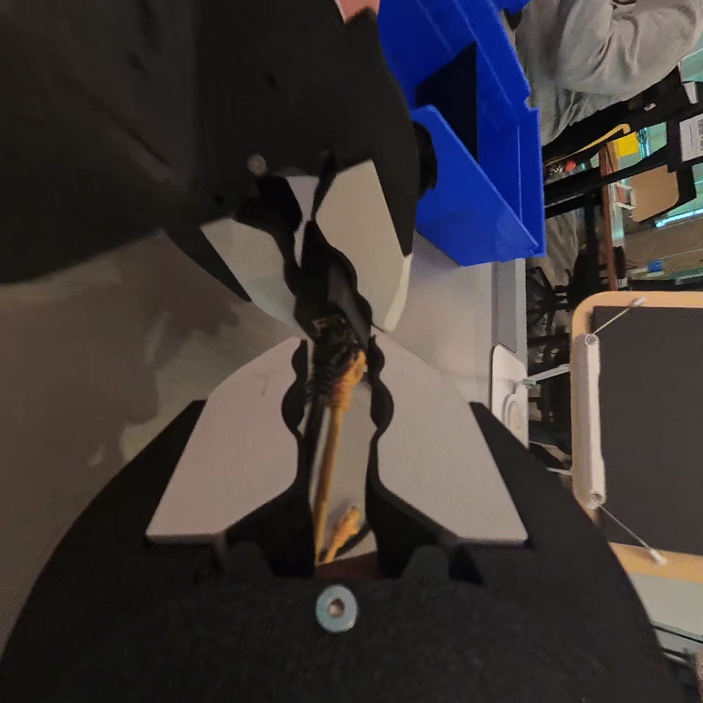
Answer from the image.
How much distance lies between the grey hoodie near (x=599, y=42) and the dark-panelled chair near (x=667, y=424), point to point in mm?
1036 mm
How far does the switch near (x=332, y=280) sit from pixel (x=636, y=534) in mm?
475 mm
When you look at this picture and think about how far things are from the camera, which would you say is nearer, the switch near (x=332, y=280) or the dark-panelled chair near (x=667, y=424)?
the switch
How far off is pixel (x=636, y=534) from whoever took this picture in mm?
394 mm
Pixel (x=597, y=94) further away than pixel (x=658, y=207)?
no
